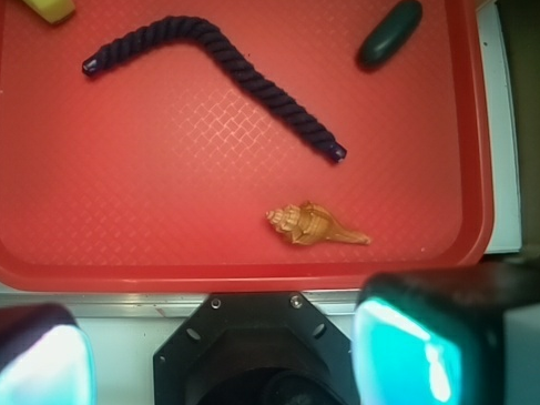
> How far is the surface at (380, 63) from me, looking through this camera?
approximately 29.1 cm
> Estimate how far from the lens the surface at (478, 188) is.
approximately 29.1 cm
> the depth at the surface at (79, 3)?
approximately 26.5 cm
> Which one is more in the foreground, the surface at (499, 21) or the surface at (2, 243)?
the surface at (2, 243)
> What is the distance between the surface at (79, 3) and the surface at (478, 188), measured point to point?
approximately 34.3 cm
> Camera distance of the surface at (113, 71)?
approximately 26.6 cm
